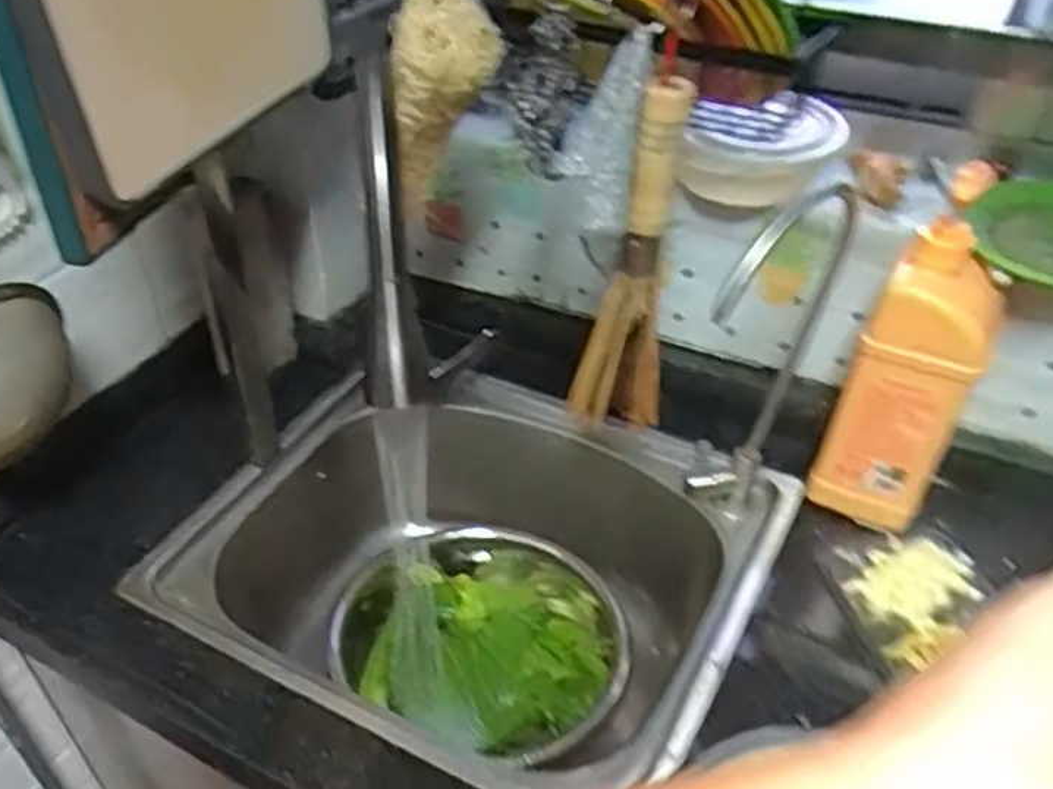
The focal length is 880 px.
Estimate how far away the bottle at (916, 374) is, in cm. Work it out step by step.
Endpoints: (968, 224), (832, 512)
Physical size ≈ 24.4 cm
Apparent size = √((968 − 832)² + (512 − 224)²) = 318 px
Distance from the camera = focal length × physical size ÷ apparent size = 880 × 24.4 ÷ 318 = 67.5 cm
